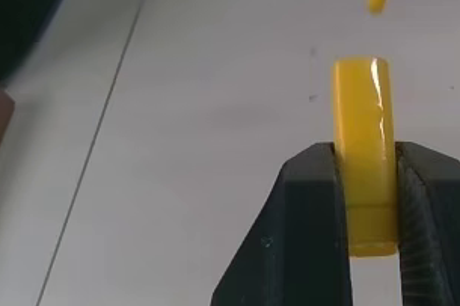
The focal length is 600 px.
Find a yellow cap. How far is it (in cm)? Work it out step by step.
Location: (364, 143)
Opposite edges: (360, 58), (369, 256)
Apparent size = √((369 - 360)² + (256 - 58)²) = 198 px
Physical size ≈ 3.3 cm
Depth = focal length × physical size / apparent size = 600 × 3.3 / 198 = 10.0 cm
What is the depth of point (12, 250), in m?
0.250
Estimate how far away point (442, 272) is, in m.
0.066
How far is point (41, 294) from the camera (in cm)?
23.4
